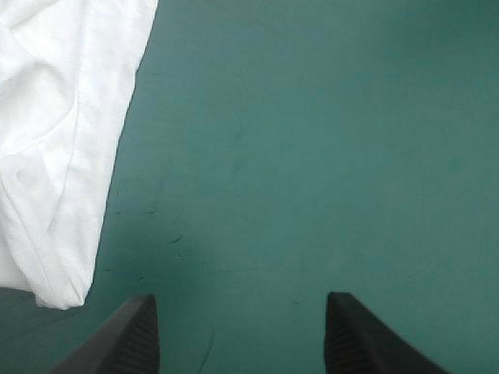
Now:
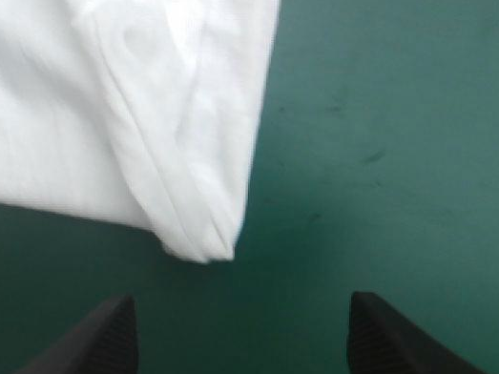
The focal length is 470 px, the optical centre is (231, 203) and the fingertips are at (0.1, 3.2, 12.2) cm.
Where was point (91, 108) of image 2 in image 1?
out of view
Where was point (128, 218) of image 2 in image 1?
[13, 283]
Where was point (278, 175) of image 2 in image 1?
[116, 253]
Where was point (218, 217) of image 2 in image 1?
[74, 279]
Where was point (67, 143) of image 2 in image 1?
out of view
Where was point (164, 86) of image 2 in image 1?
[41, 200]
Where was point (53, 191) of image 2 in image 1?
out of view
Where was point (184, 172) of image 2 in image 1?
[52, 251]
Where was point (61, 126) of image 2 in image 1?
out of view
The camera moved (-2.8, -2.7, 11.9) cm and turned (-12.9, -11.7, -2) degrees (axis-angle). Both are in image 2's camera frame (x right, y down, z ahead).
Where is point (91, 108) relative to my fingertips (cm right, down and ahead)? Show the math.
In image 1: out of view, so can't triangulate
Depth ≈ 16.8 cm
Right of the camera = (x - centre x) * depth / focal length = (91 - 231) * 16.8 / 470 = -5.0 cm
Down from the camera = (y - centre y) * depth / focal length = (108 - 203) * 16.8 / 470 = -3.4 cm
From the fingertips = (right, down, depth) - fingertips = (-5.0, -3.4, 16.8) - (0.1, 3.2, 12.2) = (-5.1, -6.6, 4.6) cm
Would closing now pinch that exact spot? no
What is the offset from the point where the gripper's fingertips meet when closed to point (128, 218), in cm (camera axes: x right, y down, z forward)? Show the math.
In image 1: (13, 283)
Lens distortion: small
With the camera's turn undone = (13, 283) rotated by (12.9, 11.7, 2) degrees = (122, 169)
Parallax in y = 169 - 218 = -49 px
Pixels from centre = 169 - 203 = -34 px
Depth = (focal length * move down - pixels from centre * move ahead) / parallax = (470 * (-2.7) - (-34) * 11.9) / (-49) = (-1269 - (-404.6)) / (-49) = -864.4 / (-49) = 17.6 cm
Right of the camera = (x - centre x) * depth / focal length = (128 - 231) * 17.6 / 470 = -3.9 cm
Down from the camera = (y - centre y) * depth / focal length = (218 - 203) * 17.6 / 470 = 0.6 cm
From the fingertips = (right, down, depth) - fingertips = (-3.9, 0.6, 17.6) - (0.1, 3.2, 12.2) = (-4.0, -2.6, 5.4) cm
Would closing now pinch that exact spot? no
